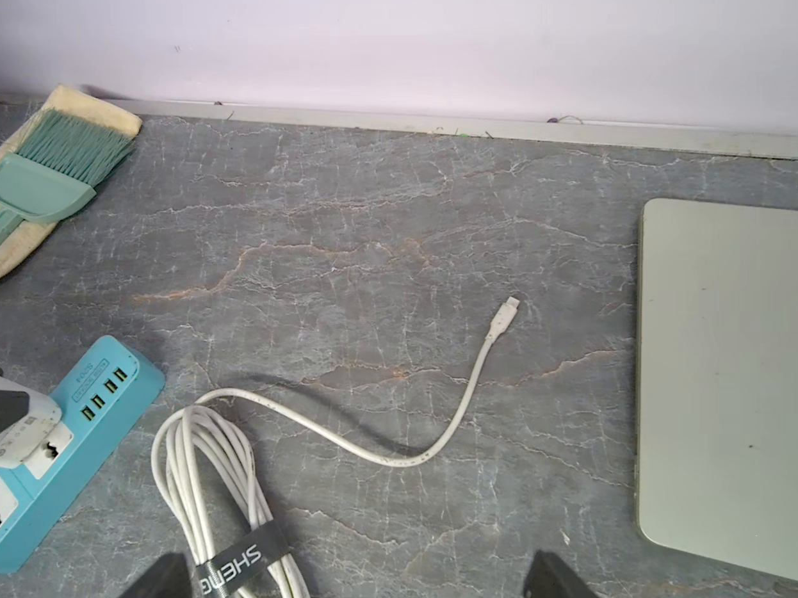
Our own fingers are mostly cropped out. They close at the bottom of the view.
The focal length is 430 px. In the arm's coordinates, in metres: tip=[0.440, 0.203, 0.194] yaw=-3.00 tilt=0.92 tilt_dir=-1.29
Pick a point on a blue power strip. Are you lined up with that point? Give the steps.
Blue power strip: at (15, 502)
Where the gripper would land if lowered vertically: (407, 572)
Gap right in the picture: about -0.244 m
Gap up in the picture: about 0.034 m
Picture right, in the arm's axes = (cos(yaw), sin(yaw)) = (cos(-3.00), sin(-3.00)) = (-0.990, -0.141)
Picture up, in the arm's axes = (-sin(yaw), cos(yaw)) = (0.141, -0.990)
Move = gap right * picture right + gap up * picture up = -0.244 * (-0.990, -0.141) + 0.034 * (0.141, -0.990) = (0.246, 0.001) m
New position = tip + move = (0.440, 0.203) + (0.246, 0.001) = (0.686, 0.204) m
Length of the move = sqrt(0.246^2 + 0.001^2) = 0.246 m
Lined up (within 0.02 m)? 0.246 >= 0.02, so no
